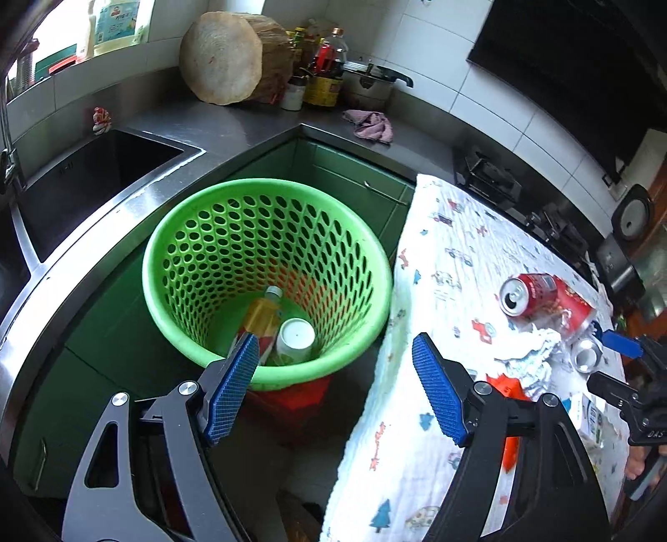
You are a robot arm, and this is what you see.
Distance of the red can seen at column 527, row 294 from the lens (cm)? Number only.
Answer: 27.2
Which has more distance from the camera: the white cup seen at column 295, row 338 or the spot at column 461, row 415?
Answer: white cup seen at column 295, row 338
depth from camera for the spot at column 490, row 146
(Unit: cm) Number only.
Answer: 85.6
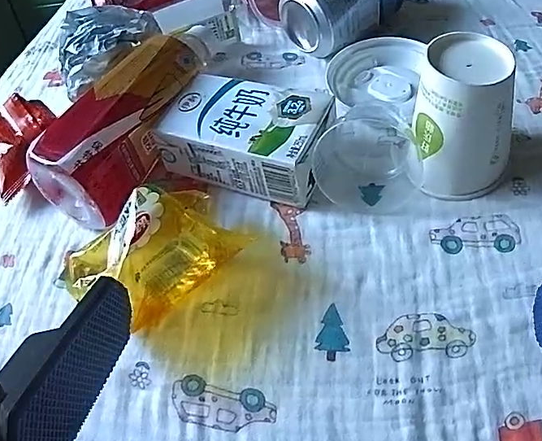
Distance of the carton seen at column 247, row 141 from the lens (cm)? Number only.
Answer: 29.5
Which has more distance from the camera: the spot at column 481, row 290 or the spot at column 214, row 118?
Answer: spot at column 214, row 118
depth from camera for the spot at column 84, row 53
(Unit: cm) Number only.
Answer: 35.0
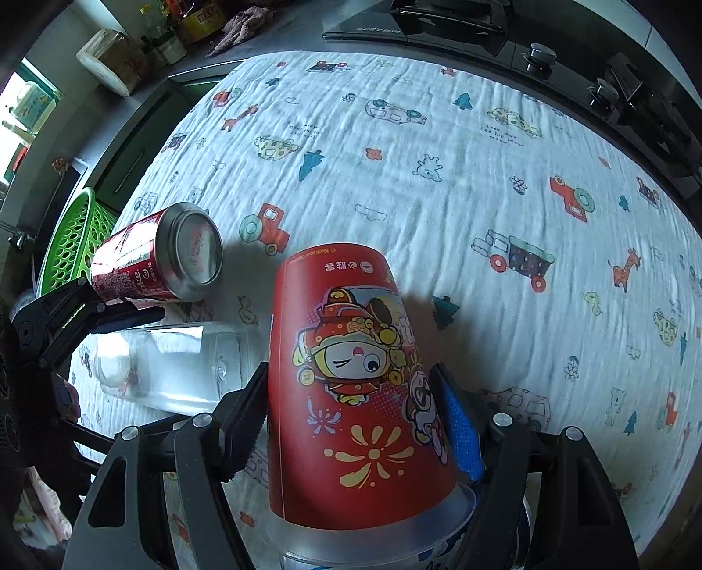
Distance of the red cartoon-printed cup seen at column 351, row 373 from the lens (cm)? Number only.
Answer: 8.2
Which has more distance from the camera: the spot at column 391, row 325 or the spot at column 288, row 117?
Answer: spot at column 288, row 117
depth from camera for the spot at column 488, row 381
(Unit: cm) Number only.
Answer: 13.2
